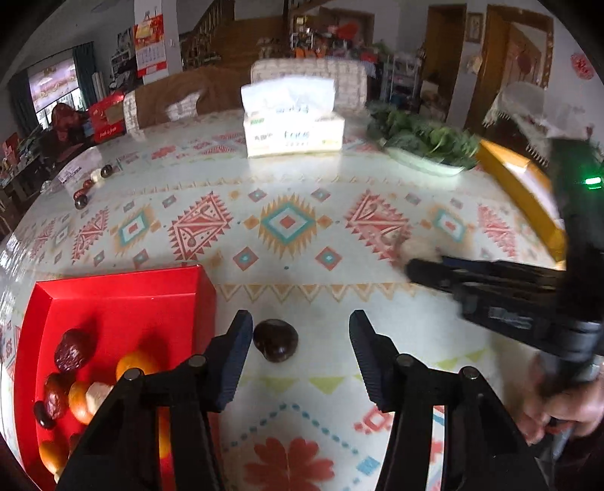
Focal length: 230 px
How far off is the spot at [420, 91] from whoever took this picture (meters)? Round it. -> 2.61 m.
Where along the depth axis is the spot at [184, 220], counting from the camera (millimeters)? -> About 228 mm from the camera.
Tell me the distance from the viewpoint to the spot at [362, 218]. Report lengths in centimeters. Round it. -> That's 23 cm.
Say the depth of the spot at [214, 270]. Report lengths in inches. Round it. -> 7 in or so.
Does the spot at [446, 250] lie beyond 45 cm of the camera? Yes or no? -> No.
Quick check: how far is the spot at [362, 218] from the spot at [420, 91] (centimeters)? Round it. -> My estimate is 391 cm.
